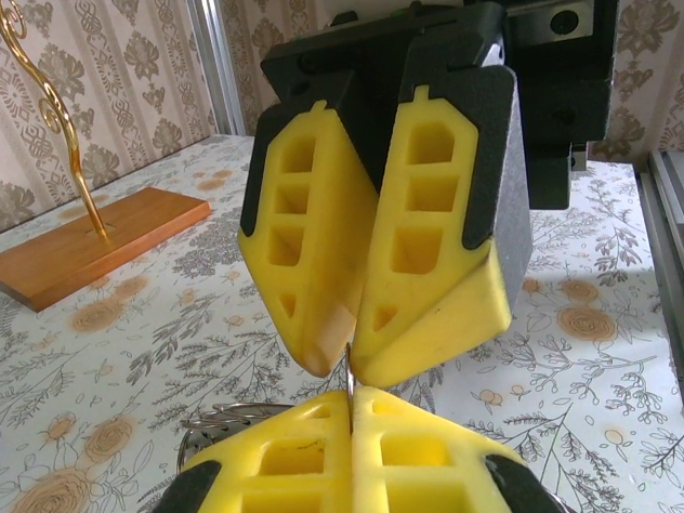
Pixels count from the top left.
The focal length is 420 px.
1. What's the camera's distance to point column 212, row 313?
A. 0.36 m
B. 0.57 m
A.
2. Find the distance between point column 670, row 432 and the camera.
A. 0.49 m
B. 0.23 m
B.
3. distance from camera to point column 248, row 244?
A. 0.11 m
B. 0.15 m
A.
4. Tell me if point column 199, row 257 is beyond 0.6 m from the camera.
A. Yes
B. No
B.
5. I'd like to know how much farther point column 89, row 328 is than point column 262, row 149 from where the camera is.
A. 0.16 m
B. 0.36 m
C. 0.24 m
C.
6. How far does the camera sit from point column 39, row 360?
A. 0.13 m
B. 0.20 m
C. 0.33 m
C.
